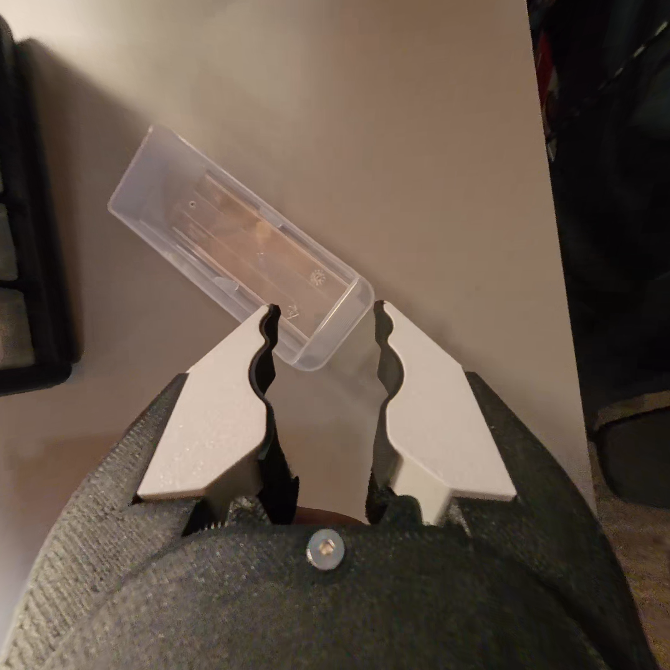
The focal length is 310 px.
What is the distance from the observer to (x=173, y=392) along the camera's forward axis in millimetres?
85

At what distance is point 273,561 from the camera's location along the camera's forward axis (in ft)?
0.157

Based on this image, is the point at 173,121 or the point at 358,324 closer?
the point at 358,324

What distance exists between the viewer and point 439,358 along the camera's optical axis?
100 mm

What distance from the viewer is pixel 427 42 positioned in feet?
0.572

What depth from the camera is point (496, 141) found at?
169mm

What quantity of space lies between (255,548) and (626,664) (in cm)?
5.4

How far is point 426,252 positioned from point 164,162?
17.7 centimetres

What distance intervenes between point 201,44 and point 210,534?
0.275 metres

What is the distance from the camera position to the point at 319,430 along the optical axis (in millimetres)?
192

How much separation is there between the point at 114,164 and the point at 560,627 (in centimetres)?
30.1

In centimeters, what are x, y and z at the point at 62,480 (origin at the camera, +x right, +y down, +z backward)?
(-21.3, 11.4, -23.3)

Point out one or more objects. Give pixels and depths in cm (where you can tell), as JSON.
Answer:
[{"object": "black cabinet", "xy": [0, 208], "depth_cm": 20.7}, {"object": "clear plastic drawer", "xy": [232, 244]}, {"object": "beige table", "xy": [396, 132], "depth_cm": 17.9}]

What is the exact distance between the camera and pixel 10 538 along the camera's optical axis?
246 mm

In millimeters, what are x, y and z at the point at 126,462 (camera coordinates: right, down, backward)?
(-46, 28, -66)

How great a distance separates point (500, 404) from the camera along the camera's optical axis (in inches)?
3.30

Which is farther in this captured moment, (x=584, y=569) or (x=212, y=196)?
(x=212, y=196)

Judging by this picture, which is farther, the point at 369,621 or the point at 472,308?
the point at 472,308
